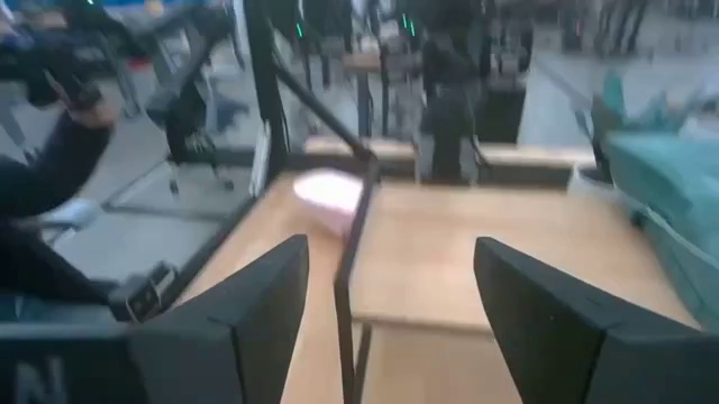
Please verify whether the lens is less than 0.042 meters from pixel column 531, row 313. Return JSON. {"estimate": false}
Along the viewing direction, how far away is pixel column 145, row 170? [meters] Return JSON. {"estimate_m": 2.797}
what is distance of pixel column 156, row 242 to the camera
[meters] Return JSON. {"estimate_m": 1.994}
Pick the farther one: pixel column 300, row 148 or pixel column 469, row 354. Return JSON. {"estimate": "pixel column 300, row 148"}
i need the depth for pixel column 548, row 347
[meters] Return JSON. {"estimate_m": 0.071}
